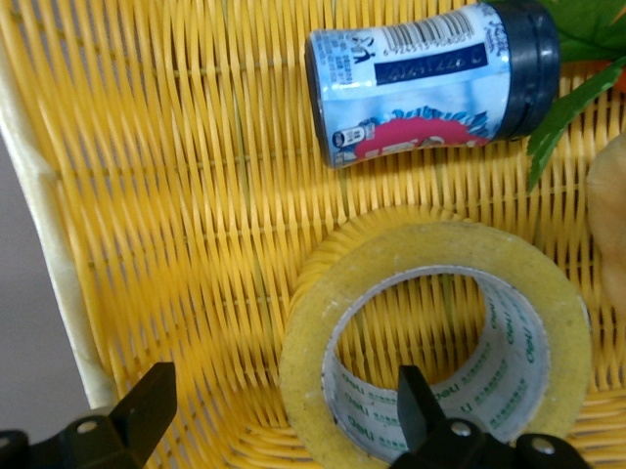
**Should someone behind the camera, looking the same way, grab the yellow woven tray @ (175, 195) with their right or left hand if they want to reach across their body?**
right

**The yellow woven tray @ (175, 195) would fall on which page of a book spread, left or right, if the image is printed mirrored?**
right

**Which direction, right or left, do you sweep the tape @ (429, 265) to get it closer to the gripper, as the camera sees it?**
left

